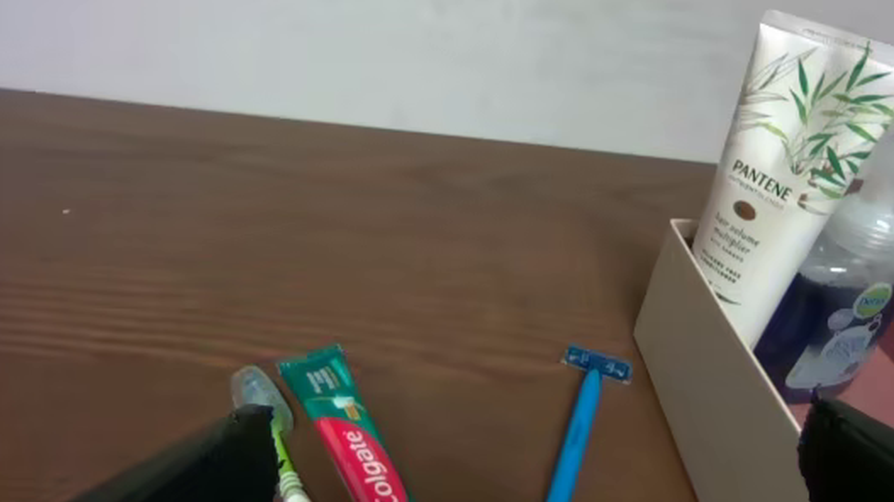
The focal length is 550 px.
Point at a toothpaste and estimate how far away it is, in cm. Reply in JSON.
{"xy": [318, 379], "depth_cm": 28.5}
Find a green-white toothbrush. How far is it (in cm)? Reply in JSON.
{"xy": [255, 389], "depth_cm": 26.1}
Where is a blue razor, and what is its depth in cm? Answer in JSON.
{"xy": [601, 367], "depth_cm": 33.4}
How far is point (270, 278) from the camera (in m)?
0.36
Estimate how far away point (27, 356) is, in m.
0.28
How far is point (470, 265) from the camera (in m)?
0.41
